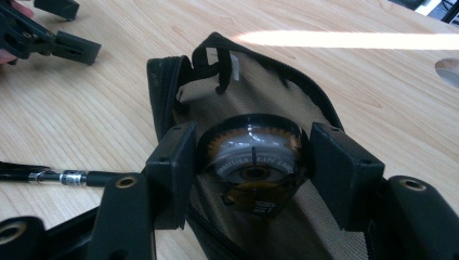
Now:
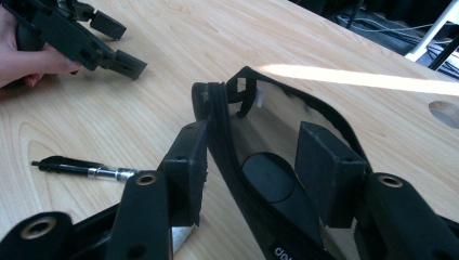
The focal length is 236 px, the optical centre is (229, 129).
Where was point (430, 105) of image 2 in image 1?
[437, 65]
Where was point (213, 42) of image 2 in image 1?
[182, 12]
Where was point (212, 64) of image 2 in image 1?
[180, 38]
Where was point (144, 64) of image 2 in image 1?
[96, 45]
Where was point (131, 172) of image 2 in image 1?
[78, 174]
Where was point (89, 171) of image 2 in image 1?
[30, 177]
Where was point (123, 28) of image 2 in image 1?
[76, 5]
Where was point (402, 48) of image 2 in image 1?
[412, 1]
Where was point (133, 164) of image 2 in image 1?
[85, 163]
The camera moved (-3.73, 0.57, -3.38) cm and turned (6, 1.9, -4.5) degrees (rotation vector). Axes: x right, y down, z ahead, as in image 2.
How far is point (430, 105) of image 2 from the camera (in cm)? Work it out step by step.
In image 1: (437, 65)
Lens distortion: small
Corrected for the turn = (437, 65) rotated by (-6, -1.9, 4.5) degrees = (423, 108)
Parallax in x = 423 - 430 = -7 px, too small to triangulate
Estimated depth: about 30.7 cm
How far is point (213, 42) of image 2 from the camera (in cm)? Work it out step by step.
In image 1: (182, 12)
Lens distortion: small
Corrected for the turn = (182, 12) rotated by (-6, -1.9, 4.5) degrees = (184, 37)
Parallax in x = 184 - 213 = -29 px
Pixels from centre = 184 - 229 = -45 px
Depth = (focal length * move right - pixels from centre * move ahead) / parallax = (236 * (-3.73) - (-45) * (-3.38)) / (-29) = (-880.28 - 152.1) / (-29) = -1032.38 / (-29) = 35.6 cm
